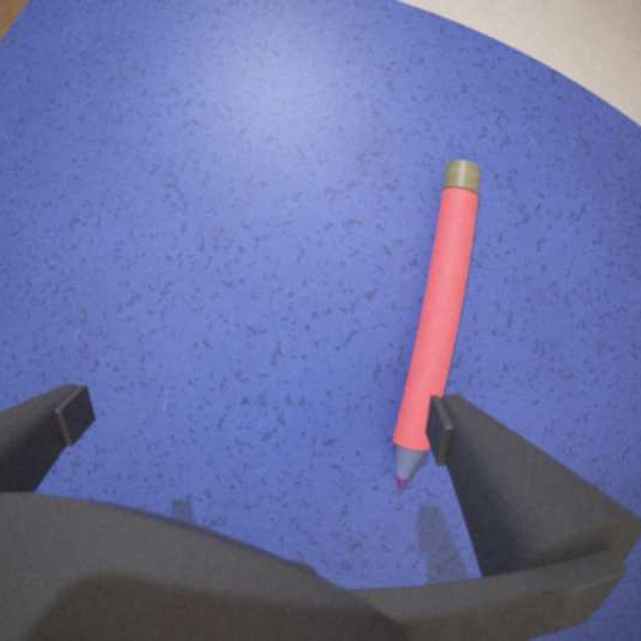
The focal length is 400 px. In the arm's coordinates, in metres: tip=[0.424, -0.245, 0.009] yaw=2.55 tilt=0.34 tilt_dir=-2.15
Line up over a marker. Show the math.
Marker: at (438, 312)
Spot straight below the gripper: (277, 379)
Error right in the picture: about 0.064 m
Error up in the picture: about 0.027 m
Picture right, in the arm's axes = (cos(yaw), sin(yaw)) = (cos(2.55), sin(2.55)) = (-0.830, 0.558)
Picture up, in the arm's axes = (-sin(yaw), cos(yaw)) = (-0.558, -0.830)
Move = error right * picture right + error up * picture up = 0.064 * (-0.830, 0.558) + 0.027 * (-0.558, -0.830) = (-0.068, 0.013) m
New position = tip + move = (0.424, -0.245) + (-0.068, 0.013) = (0.356, -0.232) m
Distance to move = sqrt((-0.068)^2 + 0.013^2) = 0.069 m
Lined up to begin with (within 0.02 m)? 0.069 >= 0.02, so no
